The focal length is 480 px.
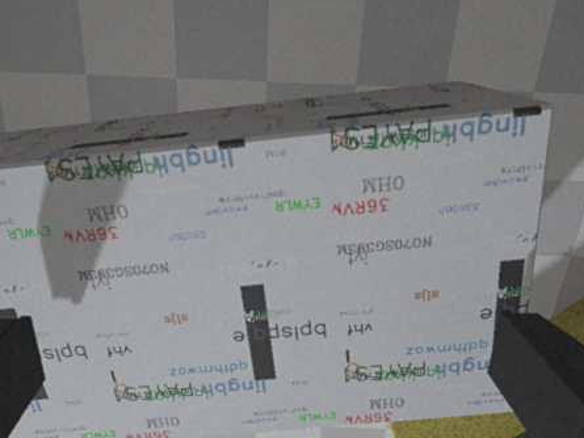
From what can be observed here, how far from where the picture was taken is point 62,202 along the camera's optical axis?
9.6 cm

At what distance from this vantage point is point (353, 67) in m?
0.140

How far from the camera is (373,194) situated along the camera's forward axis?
9.8 centimetres

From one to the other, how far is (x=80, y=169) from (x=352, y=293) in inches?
2.44

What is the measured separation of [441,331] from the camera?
0.110m

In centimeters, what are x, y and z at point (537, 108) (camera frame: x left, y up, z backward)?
(-4.6, 2.1, -9.4)

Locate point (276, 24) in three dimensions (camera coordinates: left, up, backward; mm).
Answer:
(4, 53, -135)

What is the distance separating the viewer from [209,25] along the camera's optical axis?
135mm

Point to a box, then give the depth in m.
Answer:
[217, 260], 0.102 m

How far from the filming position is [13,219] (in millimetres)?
97

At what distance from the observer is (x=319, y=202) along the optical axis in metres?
0.098

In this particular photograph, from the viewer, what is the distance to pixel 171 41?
13.6 cm
